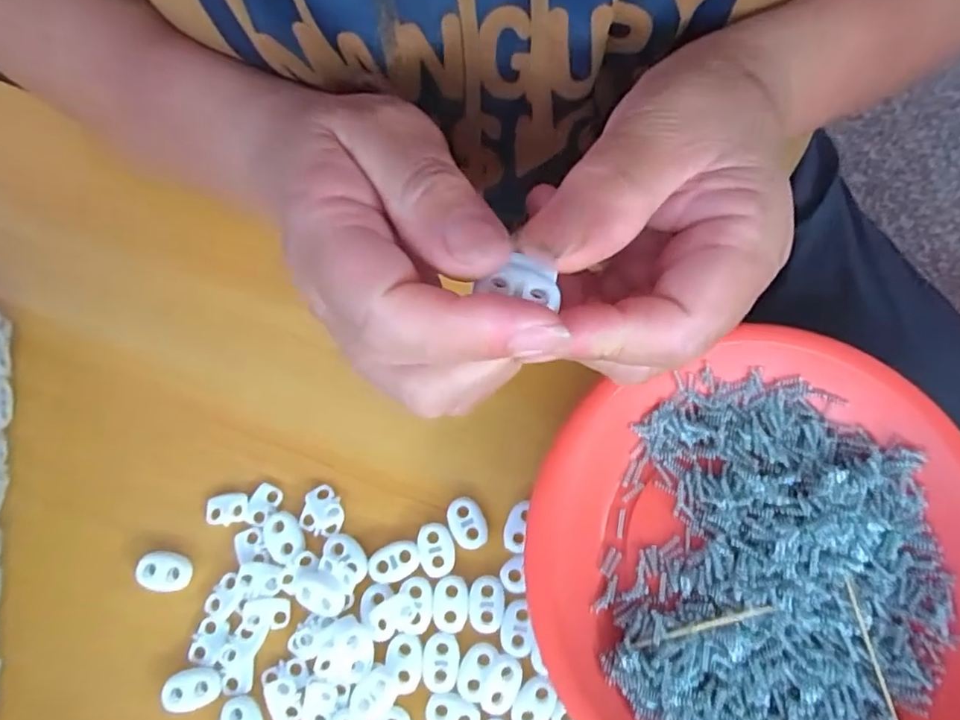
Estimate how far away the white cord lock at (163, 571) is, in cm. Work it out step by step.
Edges: (134, 571), (193, 571)
Real size: about 2.5 cm
Size in pixels = 193 - 134 = 59 px
Focal length: about 580 px
Distance from the camera = focal length * real size / size in pixels = 580 * 2.5 / 59 = 24.6 cm
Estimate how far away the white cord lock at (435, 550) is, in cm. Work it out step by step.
Edges: (435, 523), (435, 578)
Real size: about 2.4 cm
Size in pixels = 578 - 523 = 55 px
Distance from the camera = focal length * real size / size in pixels = 580 * 2.4 / 55 = 25.3 cm
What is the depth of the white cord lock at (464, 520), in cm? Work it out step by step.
Edges: (466, 497), (466, 550)
Real size: about 2.3 cm
Size in pixels = 550 - 497 = 53 px
Distance from the camera = focal length * real size / size in pixels = 580 * 2.3 / 53 = 25.2 cm
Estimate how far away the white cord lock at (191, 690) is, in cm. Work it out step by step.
Edges: (161, 704), (221, 677)
Real size: about 2.7 cm
Size in pixels = sqrt((221 - 161)^2 + (704 - 677)^2) = 66 px
Distance from the camera = focal length * real size / size in pixels = 580 * 2.7 / 66 = 23.7 cm
